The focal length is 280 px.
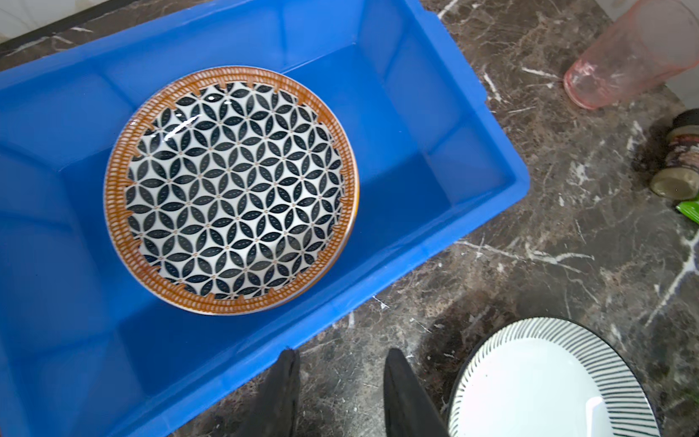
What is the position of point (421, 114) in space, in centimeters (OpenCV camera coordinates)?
(7.3, -9.9, 28.8)

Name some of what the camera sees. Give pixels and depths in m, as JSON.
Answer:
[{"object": "black geometric plate", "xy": [231, 189], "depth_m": 0.260}]

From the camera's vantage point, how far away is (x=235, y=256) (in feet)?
0.822

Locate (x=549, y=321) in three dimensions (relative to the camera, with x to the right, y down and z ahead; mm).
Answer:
(185, 89, 274)

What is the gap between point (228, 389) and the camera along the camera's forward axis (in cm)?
16.9

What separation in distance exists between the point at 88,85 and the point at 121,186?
2.90 inches

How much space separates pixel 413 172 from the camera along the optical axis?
1.021 ft

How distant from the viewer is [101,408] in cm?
19.7

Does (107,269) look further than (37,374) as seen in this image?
Yes

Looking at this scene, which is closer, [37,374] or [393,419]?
[393,419]

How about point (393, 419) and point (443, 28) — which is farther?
point (443, 28)

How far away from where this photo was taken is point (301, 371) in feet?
0.875

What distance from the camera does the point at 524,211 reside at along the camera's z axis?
1.087 feet

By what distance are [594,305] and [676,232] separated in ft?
0.494

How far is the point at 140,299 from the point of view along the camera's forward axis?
0.250 meters

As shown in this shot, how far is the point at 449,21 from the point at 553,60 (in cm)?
14.7

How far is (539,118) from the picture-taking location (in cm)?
35.7

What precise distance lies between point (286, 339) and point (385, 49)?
270 millimetres
